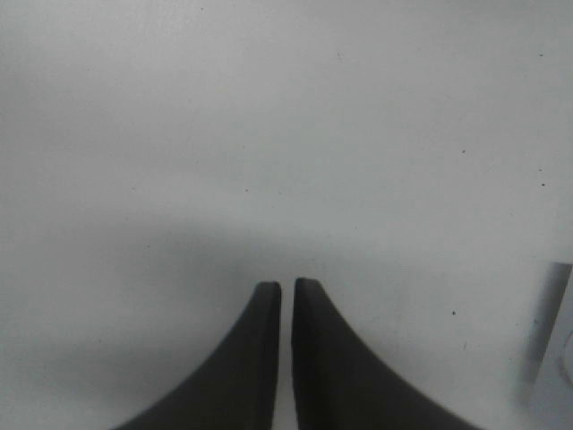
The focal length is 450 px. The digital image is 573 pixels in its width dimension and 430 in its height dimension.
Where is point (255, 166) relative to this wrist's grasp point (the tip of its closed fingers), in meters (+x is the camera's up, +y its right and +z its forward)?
(0.047, -0.016, 0.105)

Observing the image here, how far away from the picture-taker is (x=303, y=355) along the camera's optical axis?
0.097 metres

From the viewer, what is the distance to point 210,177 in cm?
22.1

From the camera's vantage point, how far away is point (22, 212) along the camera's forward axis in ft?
0.677

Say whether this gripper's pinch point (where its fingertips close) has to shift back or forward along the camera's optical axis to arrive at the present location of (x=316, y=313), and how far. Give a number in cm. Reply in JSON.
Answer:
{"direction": "back", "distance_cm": 2.3}

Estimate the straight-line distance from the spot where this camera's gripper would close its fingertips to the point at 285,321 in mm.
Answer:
126

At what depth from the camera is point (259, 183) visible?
227mm

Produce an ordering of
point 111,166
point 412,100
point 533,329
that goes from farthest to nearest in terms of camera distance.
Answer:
point 533,329
point 412,100
point 111,166

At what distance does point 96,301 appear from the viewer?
0.716 ft

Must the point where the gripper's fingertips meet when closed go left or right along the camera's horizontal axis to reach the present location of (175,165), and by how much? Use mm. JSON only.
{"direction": "left", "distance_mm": 54}

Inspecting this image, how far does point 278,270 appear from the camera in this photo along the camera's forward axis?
0.236m

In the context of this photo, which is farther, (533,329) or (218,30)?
(533,329)

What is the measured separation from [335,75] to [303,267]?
0.331ft

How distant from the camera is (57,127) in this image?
0.205 metres

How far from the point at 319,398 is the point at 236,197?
0.157 meters

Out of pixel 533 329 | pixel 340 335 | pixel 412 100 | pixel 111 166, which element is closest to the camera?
pixel 340 335

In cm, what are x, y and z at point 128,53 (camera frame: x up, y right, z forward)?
(6.6, -7.2, 20.7)

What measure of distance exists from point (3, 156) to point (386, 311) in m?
0.207

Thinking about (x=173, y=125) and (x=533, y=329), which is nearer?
(x=173, y=125)

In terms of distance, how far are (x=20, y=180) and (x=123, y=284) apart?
66 mm

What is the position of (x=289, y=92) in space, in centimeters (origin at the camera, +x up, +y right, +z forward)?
(5.3, 0.2, 22.4)

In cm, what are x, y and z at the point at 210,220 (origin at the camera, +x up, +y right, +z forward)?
(-1.1, -3.8, 22.4)

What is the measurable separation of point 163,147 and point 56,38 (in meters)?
0.065

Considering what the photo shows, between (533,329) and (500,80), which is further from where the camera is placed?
(533,329)

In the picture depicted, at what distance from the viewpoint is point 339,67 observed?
22.8cm

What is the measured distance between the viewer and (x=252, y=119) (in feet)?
0.728
